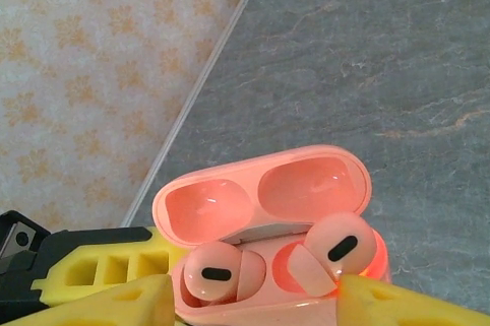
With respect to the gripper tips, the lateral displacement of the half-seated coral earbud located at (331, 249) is 19 mm right.
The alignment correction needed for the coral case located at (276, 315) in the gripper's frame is 5 mm right and 12 mm down.
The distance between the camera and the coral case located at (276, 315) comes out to 101 mm.
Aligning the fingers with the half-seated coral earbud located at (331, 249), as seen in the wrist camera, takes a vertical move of 6 mm up.
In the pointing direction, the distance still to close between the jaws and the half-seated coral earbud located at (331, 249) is 8 mm.
